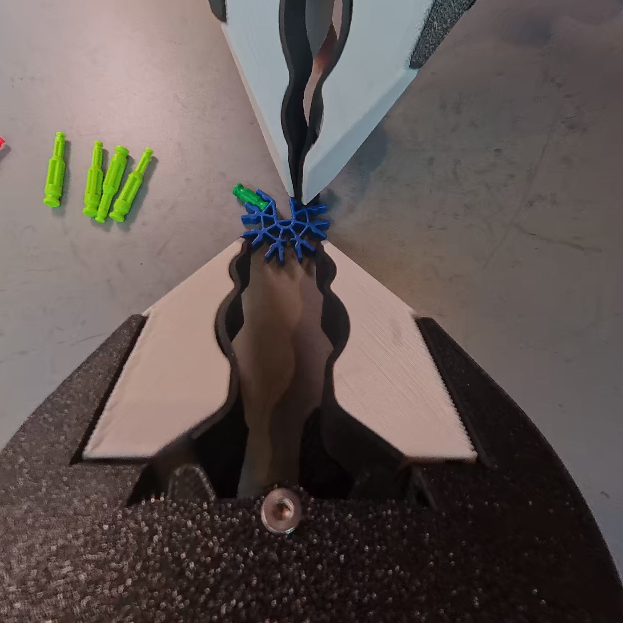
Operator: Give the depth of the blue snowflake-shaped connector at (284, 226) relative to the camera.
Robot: 15.4 cm
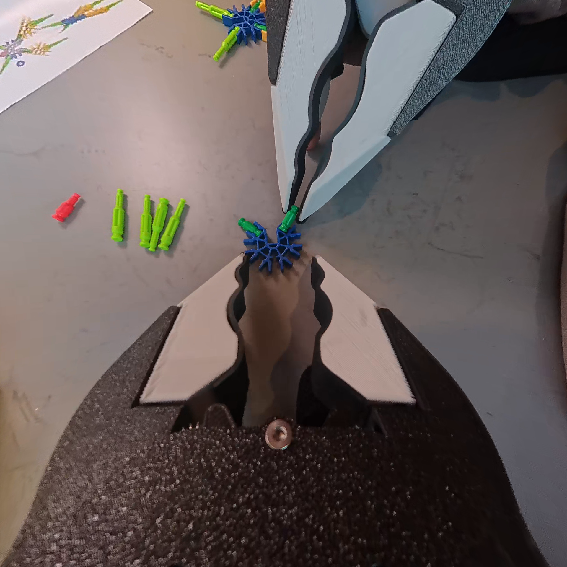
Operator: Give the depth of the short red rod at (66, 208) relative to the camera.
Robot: 15.8 cm
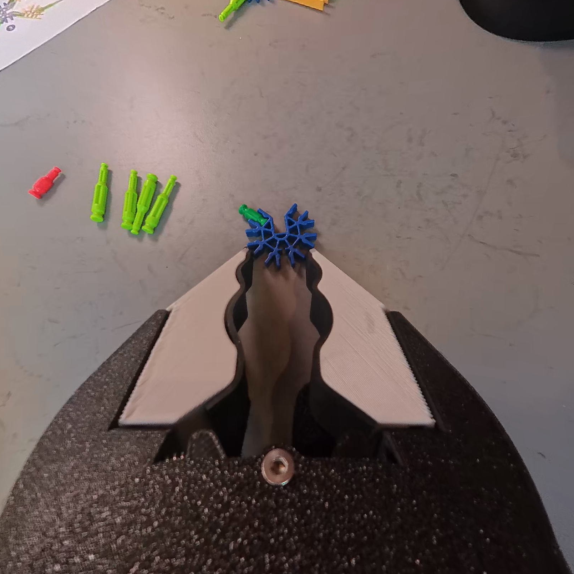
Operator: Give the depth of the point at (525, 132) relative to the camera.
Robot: 17.1 cm
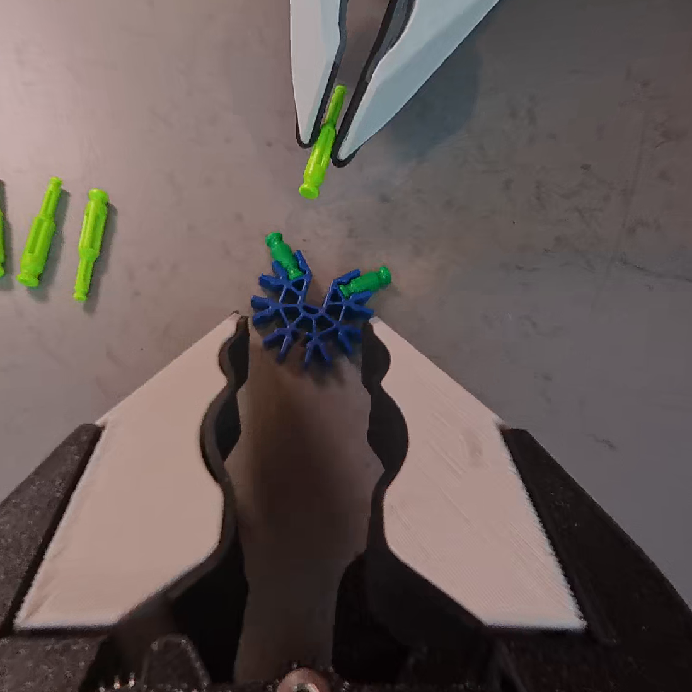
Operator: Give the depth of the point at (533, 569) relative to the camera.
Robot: 7.0 cm
